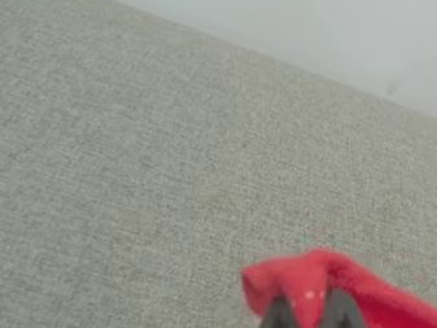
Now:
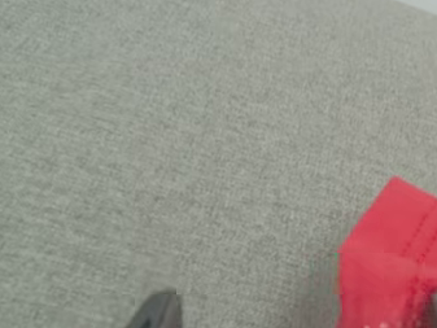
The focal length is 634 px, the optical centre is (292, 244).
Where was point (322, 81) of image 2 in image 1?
[225, 207]
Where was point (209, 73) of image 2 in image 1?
[92, 207]
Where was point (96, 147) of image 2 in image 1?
out of view
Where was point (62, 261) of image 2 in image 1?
out of view
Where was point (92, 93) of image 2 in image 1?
out of view
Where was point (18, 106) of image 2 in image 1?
out of view
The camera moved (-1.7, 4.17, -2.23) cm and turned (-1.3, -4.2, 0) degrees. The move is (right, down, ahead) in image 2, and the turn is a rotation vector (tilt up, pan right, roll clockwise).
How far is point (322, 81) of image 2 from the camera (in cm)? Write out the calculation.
Match in image 1: (225, 207)
Lens distortion: small
With the camera's turn undone = (225, 207) rotated by (1.3, 4.2, 0) degrees = (272, 193)
Disparity in y = 193 - 81 = 112 px
Pixels from centre = 193 - 244 = -51 px
Depth = (focal length × move down - pixels from centre × move ahead) / disparity = (634 × 4.17 - (-51) × (-2.23)) / 112 = (2643.78 - 113.73) / 112 = 2530.05 / 112 = 22.6 cm
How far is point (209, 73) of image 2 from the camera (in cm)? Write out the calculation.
Match in image 1: (92, 207)
Lens distortion: small
With the camera's turn undone = (92, 207) rotated by (1.3, 4.2, 0) degrees = (142, 193)
Disparity in y = 193 - 73 = 120 px
Pixels from centre = 193 - 244 = -51 px
Depth = (focal length × move down - pixels from centre × move ahead) / disparity = (634 × 4.17 - (-51) × (-2.23)) / 120 = (2643.78 - 113.73) / 120 = 2530.05 / 120 = 21.1 cm
